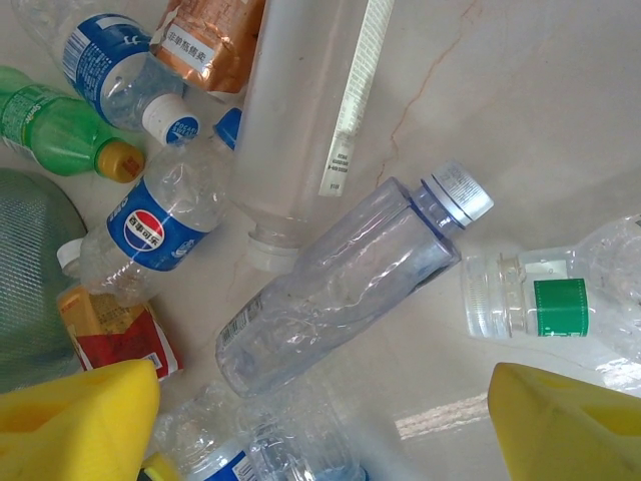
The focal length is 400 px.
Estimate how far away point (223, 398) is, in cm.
29.5
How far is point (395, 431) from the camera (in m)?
0.25
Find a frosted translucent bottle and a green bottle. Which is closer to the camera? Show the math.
Frosted translucent bottle: pixel (391, 246), depth ≈ 18.6 cm
Green bottle: pixel (52, 127), depth ≈ 28.4 cm
Depths: 18.6 < 28.4
Closer: frosted translucent bottle
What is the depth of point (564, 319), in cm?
16.4
